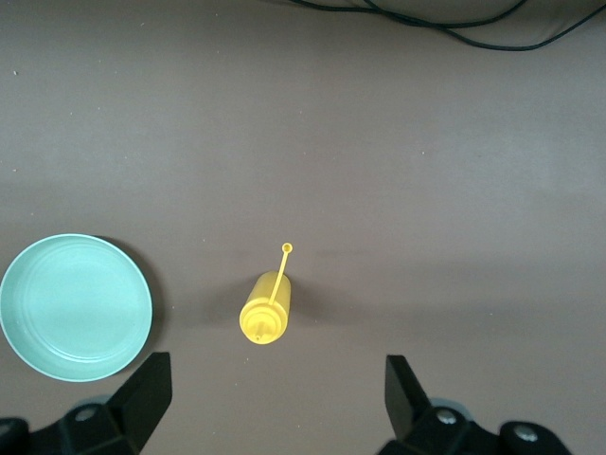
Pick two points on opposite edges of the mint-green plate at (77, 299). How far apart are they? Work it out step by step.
Physical size ≈ 19.7 cm
Opposite edges: (76, 234), (76, 381)
Size in the image = 381 - 234 = 147 px
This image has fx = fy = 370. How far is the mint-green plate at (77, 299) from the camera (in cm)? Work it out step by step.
Distance = focal length · physical size / size in the image = 370 · 19.7 / 147 = 49.6 cm
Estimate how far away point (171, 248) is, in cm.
49.6
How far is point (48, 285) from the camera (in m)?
0.490
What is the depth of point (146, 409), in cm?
12.6
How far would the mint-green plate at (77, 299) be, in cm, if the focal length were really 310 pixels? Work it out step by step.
Distance = focal length · physical size / size in the image = 310 · 19.7 / 147 = 41.5 cm
